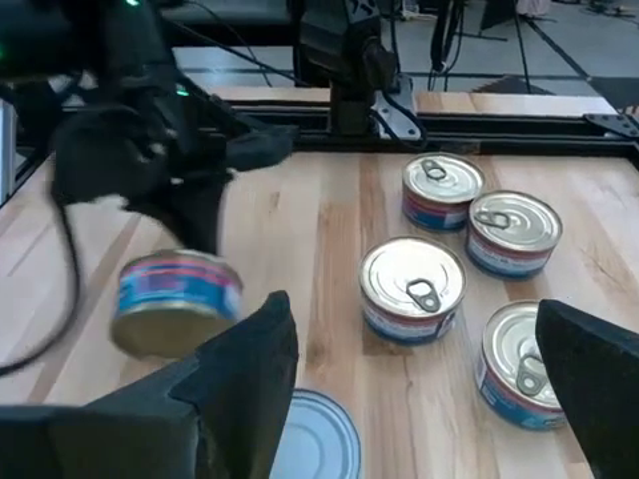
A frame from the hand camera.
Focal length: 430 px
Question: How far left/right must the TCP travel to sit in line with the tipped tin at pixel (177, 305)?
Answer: left by 130 mm

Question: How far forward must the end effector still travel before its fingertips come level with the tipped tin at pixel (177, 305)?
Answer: 126 mm

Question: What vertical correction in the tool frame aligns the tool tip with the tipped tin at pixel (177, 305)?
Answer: down by 67 mm

